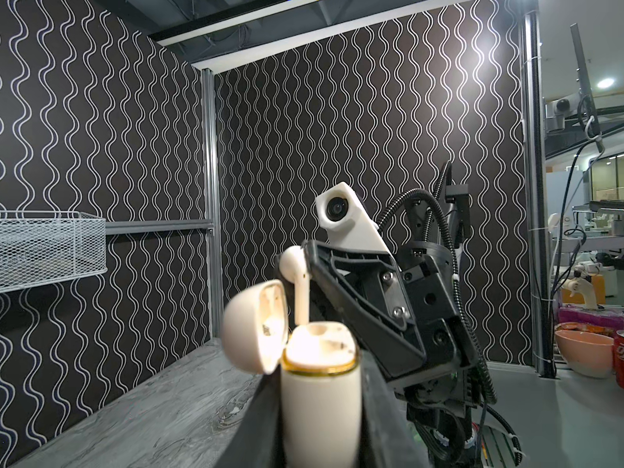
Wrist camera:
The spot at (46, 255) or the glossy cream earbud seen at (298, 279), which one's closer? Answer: The glossy cream earbud seen at (298, 279), it seems.
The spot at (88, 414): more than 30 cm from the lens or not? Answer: yep
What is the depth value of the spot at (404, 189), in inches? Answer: Maybe 29.9 in.
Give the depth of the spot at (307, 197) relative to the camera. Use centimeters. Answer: 88.4 cm, roughly.
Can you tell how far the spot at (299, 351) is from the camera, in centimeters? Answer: Maybe 7.4 cm.
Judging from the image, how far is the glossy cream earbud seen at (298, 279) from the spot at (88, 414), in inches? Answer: My estimate is 33.1 in.
